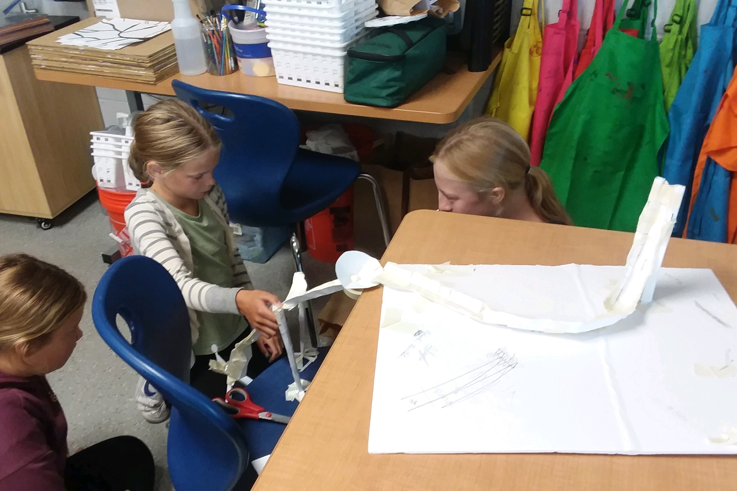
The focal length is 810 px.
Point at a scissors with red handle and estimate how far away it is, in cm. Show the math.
Pixel: (246, 407)
Opposite edges: (215, 397), (287, 422)
Size in pixels = sqrt((287 - 215)^2 + (422 - 397)^2) = 76 px
Actual size ≈ 13.8 cm
Depth = focal length * actual size / size in pixels = 810 * 13.8 / 76 = 147.1 cm
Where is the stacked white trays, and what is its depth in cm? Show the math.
Pixel: (112, 161)
Opposite edges: (101, 131), (127, 190)
Size in pixels = sqrt((127 - 101)^2 + (190 - 131)^2) = 64 px
Actual size ≈ 18.4 cm
Depth = focal length * actual size / size in pixels = 810 * 18.4 / 64 = 232.9 cm
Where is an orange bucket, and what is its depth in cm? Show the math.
Pixel: (331, 229)
Opposite edges: (316, 259), (352, 188)
Size in pixels = sqrt((352 - 316)^2 + (259 - 188)^2) = 80 px
Actual size ≈ 23.8 cm
Depth = focal length * actual size / size in pixels = 810 * 23.8 / 80 = 241.0 cm
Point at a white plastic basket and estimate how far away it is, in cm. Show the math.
Pixel: (319, 31)
Opposite edges: (268, 35), (375, 16)
Size in pixels = sqrt((375 - 268)^2 + (35 - 16)^2) = 109 px
Actual size ≈ 26.6 cm
Depth = focal length * actual size / size in pixels = 810 * 26.6 / 109 = 197.7 cm
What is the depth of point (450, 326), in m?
1.23
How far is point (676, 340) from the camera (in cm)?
119.9
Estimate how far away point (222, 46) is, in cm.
211.5
